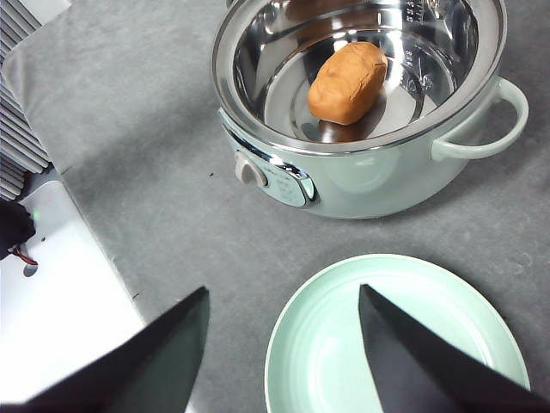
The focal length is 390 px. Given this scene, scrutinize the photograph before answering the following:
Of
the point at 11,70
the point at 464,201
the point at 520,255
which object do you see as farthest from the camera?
the point at 11,70

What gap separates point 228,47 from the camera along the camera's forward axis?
1.187ft

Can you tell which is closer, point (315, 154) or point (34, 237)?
point (315, 154)

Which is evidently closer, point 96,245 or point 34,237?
point 96,245

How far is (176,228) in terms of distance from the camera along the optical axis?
443 mm

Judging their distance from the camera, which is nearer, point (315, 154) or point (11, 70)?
point (315, 154)

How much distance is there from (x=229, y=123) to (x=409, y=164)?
149 millimetres

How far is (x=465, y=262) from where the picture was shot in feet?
1.158

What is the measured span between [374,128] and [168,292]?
0.890 ft

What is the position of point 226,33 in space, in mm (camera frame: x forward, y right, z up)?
(365, -52, 160)

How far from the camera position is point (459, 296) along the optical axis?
32.6 centimetres

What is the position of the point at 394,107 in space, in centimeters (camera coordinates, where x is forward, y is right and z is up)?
(39.5, 11.4, 9.9)

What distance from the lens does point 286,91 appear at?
42.9cm

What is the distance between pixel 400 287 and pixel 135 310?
0.270 metres

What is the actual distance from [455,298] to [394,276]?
0.051 metres

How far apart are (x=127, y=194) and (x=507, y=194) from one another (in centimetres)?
41.8

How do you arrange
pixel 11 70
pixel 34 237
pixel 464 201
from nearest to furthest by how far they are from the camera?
1. pixel 464 201
2. pixel 34 237
3. pixel 11 70

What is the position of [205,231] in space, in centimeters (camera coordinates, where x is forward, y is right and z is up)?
(43.2, -8.5, -2.8)

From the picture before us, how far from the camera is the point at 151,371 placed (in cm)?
8.0

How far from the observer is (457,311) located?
328 mm

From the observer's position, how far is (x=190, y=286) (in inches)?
16.06

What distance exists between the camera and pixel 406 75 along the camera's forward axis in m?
0.404

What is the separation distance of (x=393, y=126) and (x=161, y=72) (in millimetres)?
350
